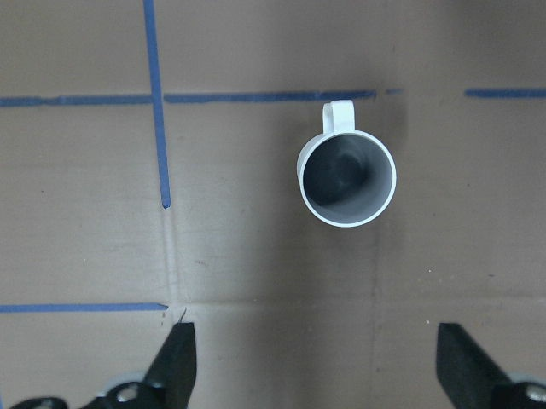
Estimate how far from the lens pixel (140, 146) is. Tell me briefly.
16.9 inches.
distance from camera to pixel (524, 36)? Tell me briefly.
Roughly 16.0 inches from the viewpoint.
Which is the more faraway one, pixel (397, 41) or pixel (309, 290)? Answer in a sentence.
It's pixel (309, 290).
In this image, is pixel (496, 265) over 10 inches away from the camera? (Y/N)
Y
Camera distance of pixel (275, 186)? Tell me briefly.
17.4 inches.
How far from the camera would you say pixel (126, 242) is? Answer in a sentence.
I'd say 17.9 inches.
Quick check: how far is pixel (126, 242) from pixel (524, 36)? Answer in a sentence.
I'd say 18.9 inches.
